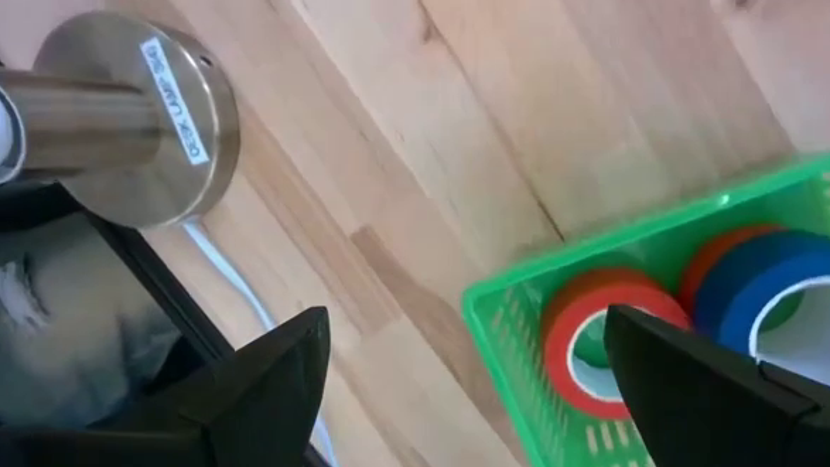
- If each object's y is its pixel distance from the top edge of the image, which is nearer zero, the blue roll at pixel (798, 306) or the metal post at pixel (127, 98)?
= the metal post
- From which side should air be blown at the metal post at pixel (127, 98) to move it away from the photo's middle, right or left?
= right
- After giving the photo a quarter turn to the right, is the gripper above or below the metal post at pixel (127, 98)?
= below
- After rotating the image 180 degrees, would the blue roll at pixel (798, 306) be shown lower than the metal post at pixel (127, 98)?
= no
